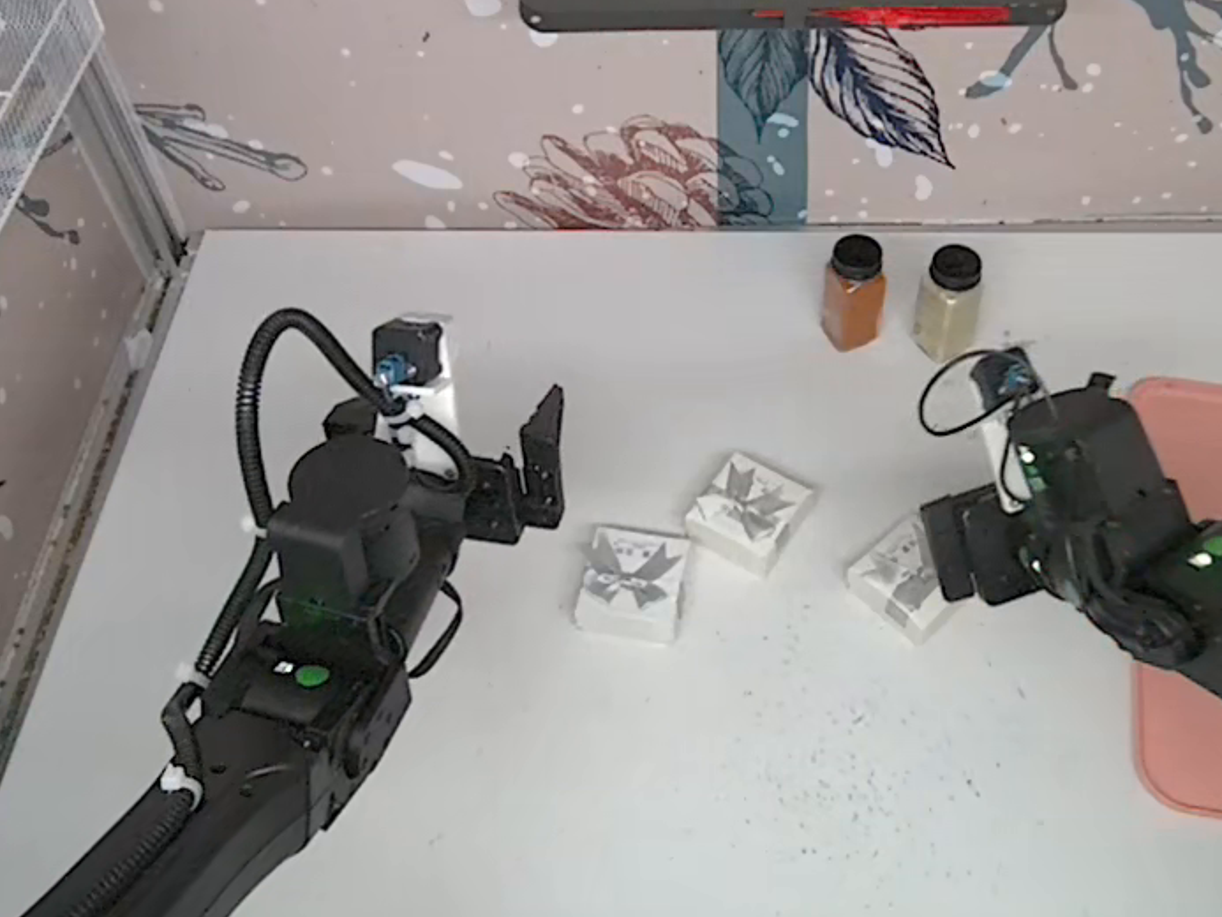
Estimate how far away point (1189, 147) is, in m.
1.212
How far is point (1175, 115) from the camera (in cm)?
118.2
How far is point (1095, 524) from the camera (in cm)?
66.4
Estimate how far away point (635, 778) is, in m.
0.899
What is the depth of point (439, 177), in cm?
122.3
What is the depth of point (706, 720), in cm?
91.9
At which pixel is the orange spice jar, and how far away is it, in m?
(852, 288), 1.078 m
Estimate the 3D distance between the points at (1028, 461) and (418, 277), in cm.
71.8
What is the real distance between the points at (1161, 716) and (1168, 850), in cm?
8.9
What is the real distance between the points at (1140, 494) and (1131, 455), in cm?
2.1
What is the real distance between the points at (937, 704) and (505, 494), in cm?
38.6
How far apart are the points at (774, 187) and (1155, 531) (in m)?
0.651
